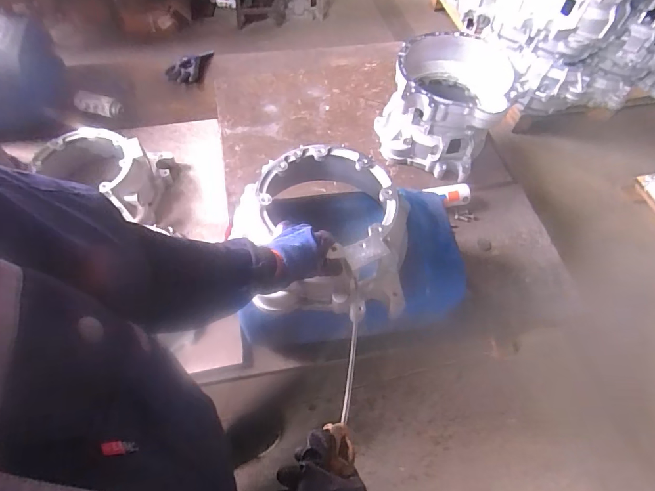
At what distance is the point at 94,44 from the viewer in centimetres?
207.0

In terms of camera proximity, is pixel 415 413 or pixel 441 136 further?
pixel 415 413

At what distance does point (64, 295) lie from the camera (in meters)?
0.205

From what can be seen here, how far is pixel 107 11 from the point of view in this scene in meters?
2.018

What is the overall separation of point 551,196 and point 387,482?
1413 millimetres

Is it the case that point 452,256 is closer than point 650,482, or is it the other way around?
point 452,256

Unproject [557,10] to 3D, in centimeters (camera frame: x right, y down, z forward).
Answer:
(86.5, -88.6, 147.9)

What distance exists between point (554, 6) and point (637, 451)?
1.573m

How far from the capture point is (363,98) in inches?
52.60

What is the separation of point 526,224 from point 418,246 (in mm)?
466

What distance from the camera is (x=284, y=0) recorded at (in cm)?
220.7

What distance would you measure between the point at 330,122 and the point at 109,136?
64.2 centimetres

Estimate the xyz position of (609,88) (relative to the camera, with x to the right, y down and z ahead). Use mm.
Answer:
(1273, -709, 1771)

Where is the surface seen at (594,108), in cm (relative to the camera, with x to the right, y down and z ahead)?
(125.7, -64.4, 184.8)

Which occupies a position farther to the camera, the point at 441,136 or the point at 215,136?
the point at 215,136

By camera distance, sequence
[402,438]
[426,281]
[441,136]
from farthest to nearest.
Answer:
[402,438], [441,136], [426,281]

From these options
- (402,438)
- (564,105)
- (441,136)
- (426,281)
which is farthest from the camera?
(564,105)

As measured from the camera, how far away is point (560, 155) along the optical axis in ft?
6.045

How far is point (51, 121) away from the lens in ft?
3.865

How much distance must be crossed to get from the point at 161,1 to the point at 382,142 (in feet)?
5.298

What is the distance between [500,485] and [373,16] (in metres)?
2.420

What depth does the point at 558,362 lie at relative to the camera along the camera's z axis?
1318 mm

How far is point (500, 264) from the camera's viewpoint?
3.415ft
